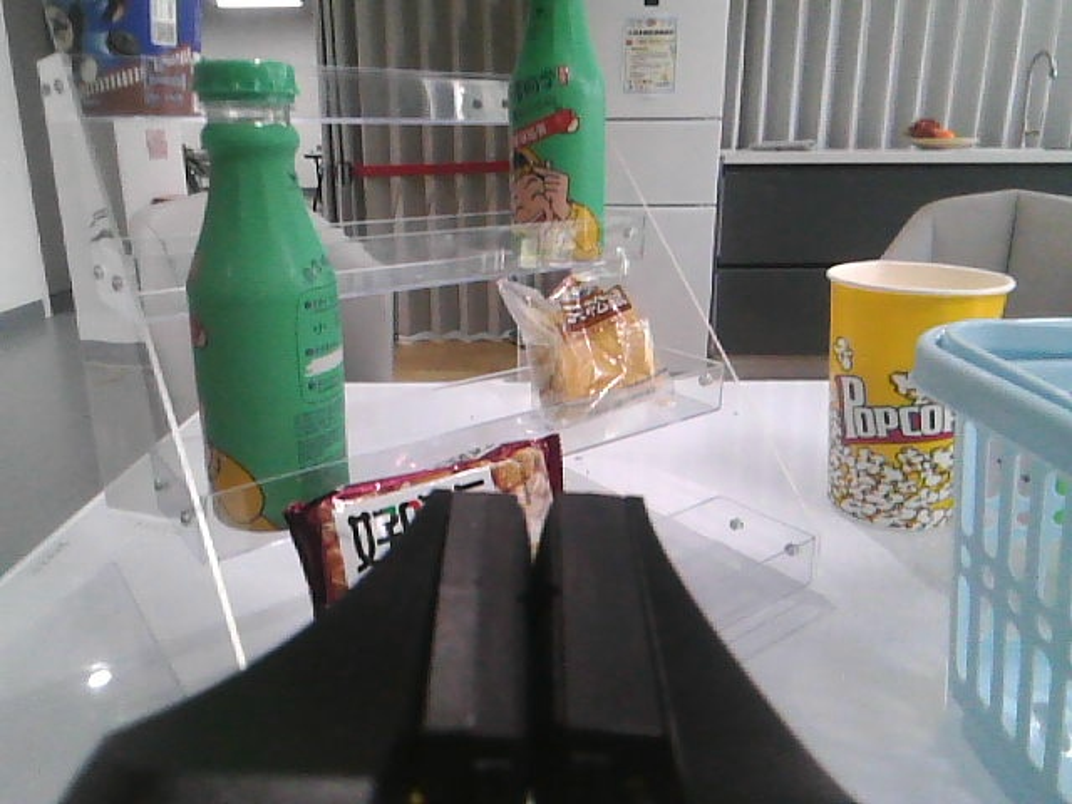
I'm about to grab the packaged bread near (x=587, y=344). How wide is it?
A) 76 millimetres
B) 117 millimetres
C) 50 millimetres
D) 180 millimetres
A
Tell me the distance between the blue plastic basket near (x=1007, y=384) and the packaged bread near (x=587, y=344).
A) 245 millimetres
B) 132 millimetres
A
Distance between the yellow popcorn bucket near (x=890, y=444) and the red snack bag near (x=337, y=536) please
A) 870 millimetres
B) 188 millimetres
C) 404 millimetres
C
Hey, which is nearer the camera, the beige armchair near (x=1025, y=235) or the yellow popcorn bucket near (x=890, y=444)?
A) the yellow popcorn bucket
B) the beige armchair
A
